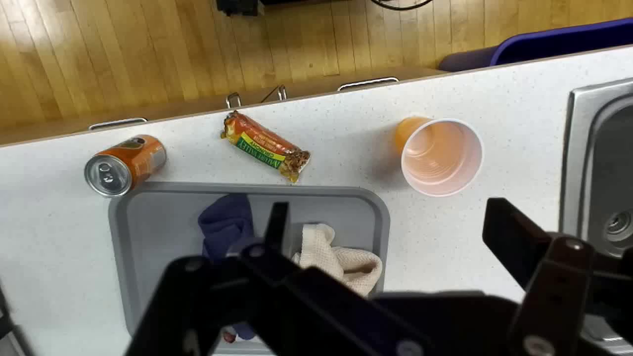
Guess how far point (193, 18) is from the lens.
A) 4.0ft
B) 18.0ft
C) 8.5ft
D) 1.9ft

A)

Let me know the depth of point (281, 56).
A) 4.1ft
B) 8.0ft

A)

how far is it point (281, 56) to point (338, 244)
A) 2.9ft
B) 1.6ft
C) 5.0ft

A)

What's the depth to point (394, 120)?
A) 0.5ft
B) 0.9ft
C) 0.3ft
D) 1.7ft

D)

